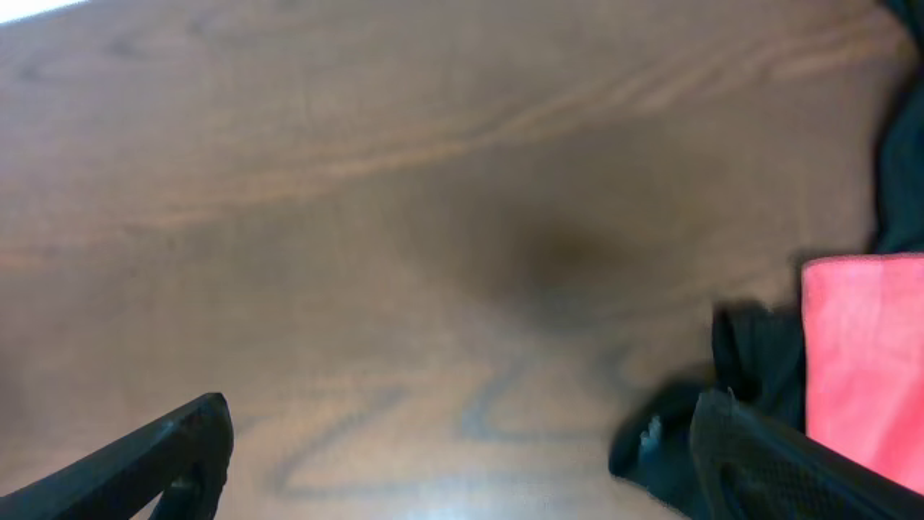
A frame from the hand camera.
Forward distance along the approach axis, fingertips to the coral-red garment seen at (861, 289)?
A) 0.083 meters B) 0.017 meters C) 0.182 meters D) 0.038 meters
C) 0.182 meters
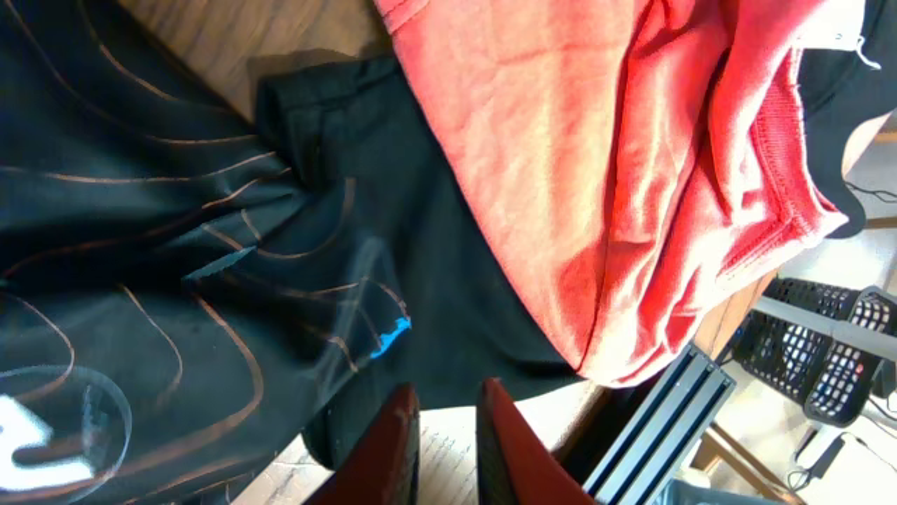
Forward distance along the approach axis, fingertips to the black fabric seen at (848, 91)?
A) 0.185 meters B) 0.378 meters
A) 0.185 meters
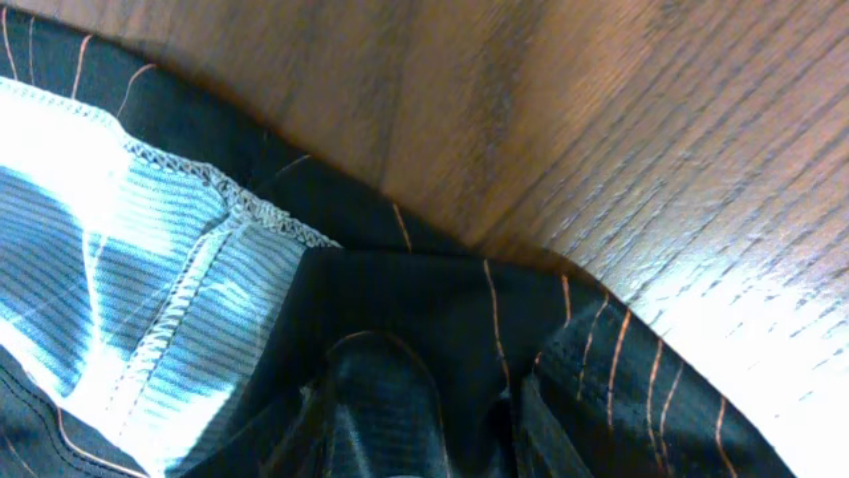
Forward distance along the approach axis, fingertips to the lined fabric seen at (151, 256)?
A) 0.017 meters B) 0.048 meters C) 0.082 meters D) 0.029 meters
A) 0.017 meters
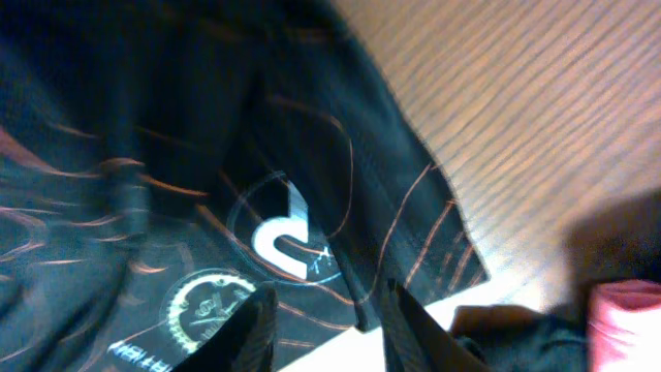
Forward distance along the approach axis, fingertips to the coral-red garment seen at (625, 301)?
0.018 meters.
